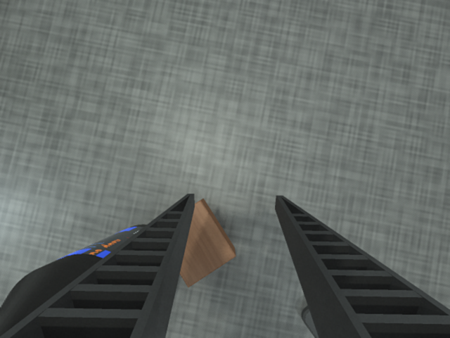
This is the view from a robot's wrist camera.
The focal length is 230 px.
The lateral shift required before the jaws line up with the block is 25 millimeters left.
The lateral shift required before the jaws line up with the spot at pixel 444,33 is 249 millimeters right.
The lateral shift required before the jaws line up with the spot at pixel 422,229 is 212 millimeters right.
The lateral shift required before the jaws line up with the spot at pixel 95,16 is 158 millimeters left.
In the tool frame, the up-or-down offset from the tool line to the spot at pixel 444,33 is 122 millimeters up.
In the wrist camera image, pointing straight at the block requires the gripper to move down.
